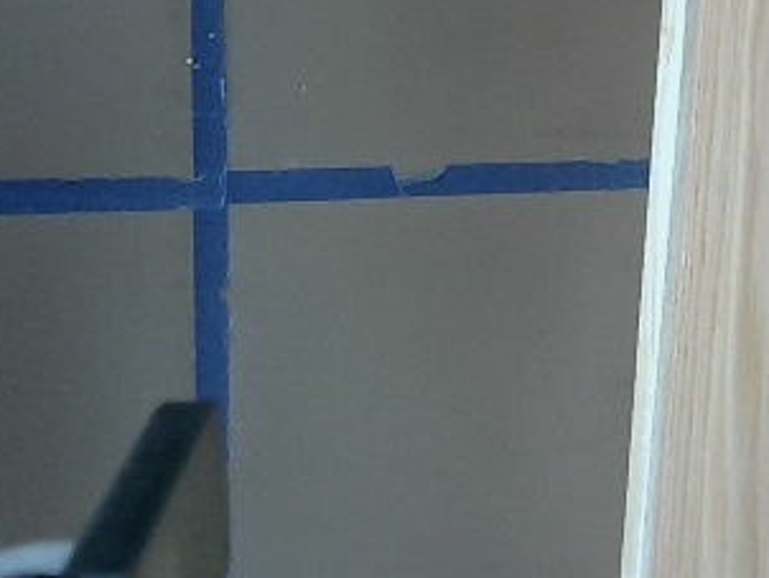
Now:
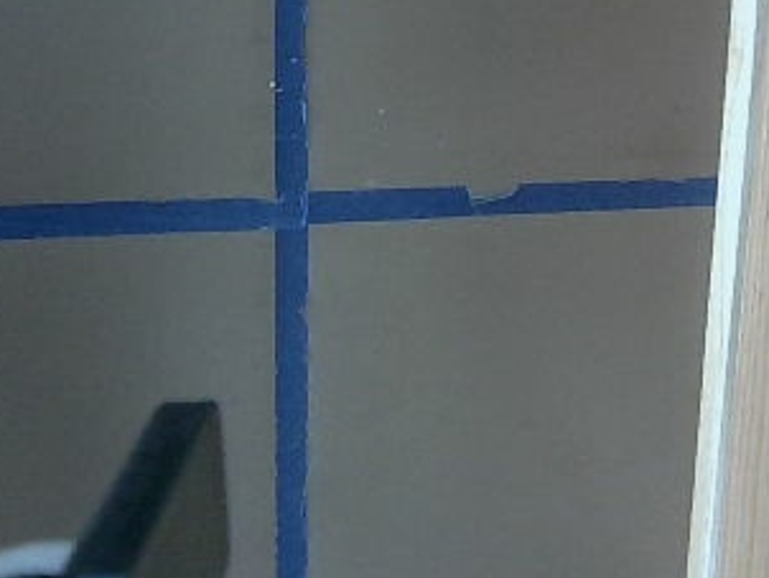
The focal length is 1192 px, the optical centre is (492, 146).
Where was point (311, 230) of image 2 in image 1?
[232, 210]
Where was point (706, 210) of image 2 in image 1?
[634, 191]
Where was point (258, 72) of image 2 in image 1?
[175, 48]
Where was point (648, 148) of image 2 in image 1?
[578, 129]
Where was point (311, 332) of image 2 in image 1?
[232, 315]
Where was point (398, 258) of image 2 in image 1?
[321, 239]
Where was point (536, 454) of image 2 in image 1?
[465, 441]
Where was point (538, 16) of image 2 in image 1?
out of view
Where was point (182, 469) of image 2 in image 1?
on the gripper
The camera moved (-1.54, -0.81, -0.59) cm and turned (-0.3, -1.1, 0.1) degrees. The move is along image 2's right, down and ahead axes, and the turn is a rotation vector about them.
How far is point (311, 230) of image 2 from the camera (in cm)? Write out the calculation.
In image 1: (232, 210)
Lens distortion: small
Corrected for the turn = (232, 210) rotated by (0.3, 1.1, -0.1) degrees = (256, 204)
Disparity in x = 256 - 311 = -55 px
Pixels from centre = 256 - 492 = -236 px
Depth = (focal length * move right - pixels from centre * move ahead) / disparity = (1192 * (-1.54) - (-236) * (-0.59)) / (-55) = (-1835.68 - 139.24) / (-55) = -1974.92 / (-55) = 35.9 cm
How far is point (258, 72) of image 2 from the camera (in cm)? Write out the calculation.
In image 1: (175, 48)
Lens distortion: small
Corrected for the turn = (175, 48) rotated by (0.3, 1.1, -0.1) degrees = (199, 43)
Disparity in x = 199 - 258 = -59 px
Pixels from centre = 199 - 492 = -293 px
Depth = (focal length * move right - pixels from centre * move ahead) / disparity = (1192 * (-1.54) - (-293) * (-0.59)) / (-59) = (-1835.68 - 172.87) / (-59) = -2008.55 / (-59) = 34.0 cm
